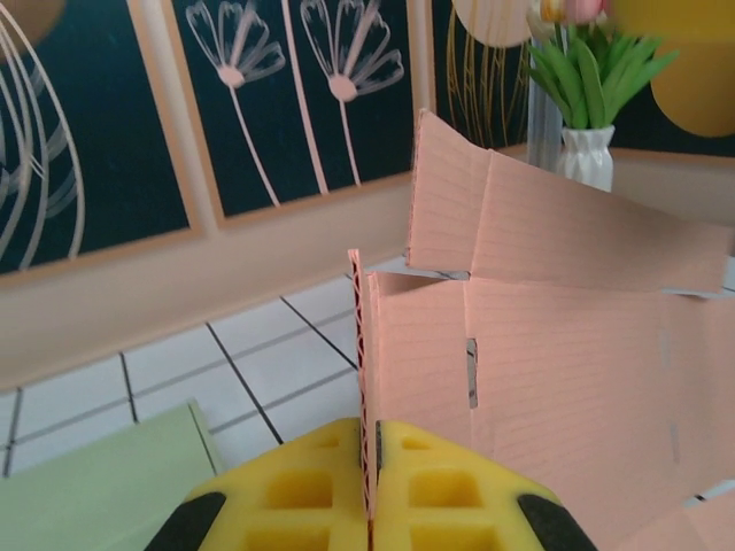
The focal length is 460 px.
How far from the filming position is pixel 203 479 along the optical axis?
28.8 centimetres

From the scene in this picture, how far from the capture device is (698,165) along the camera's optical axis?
0.62m

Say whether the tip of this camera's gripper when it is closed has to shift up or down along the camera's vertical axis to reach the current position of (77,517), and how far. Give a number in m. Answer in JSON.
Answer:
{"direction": "down", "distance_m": 0.111}

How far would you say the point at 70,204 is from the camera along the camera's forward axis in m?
0.49

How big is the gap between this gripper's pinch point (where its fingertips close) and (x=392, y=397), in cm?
1.9

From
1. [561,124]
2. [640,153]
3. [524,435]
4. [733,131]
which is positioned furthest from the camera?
[561,124]

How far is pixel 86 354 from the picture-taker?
0.53m

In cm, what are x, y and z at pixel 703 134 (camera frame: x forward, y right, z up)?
(61.0, 45.9, 19.4)

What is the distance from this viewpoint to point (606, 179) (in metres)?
0.49

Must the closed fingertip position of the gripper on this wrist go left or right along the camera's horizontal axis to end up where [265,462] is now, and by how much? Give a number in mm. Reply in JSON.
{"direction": "left", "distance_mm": 17}

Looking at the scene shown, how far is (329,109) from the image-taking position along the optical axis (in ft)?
1.99

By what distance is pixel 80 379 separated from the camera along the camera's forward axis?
48.2 centimetres

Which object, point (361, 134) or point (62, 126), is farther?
point (361, 134)

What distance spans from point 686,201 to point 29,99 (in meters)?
0.82

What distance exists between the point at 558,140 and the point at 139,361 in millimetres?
741

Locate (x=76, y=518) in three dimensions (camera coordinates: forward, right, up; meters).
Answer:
(0.271, -0.174, -0.145)

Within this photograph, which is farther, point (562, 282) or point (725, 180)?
point (725, 180)

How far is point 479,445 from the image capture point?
13.1cm

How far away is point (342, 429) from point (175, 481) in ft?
0.85

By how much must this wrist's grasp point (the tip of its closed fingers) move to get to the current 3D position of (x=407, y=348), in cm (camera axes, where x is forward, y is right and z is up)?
(2.3, 0.9, 1.6)

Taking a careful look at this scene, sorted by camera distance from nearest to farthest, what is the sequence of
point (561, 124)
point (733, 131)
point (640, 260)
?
point (640, 260), point (733, 131), point (561, 124)

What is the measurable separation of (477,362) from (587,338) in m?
0.06

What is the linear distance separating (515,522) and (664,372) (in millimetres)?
173

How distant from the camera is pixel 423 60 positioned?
2.154 ft

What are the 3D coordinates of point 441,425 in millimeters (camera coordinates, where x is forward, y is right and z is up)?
(122, 21, -40)

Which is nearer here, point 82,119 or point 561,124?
point 82,119

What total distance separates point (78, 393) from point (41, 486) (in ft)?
0.59
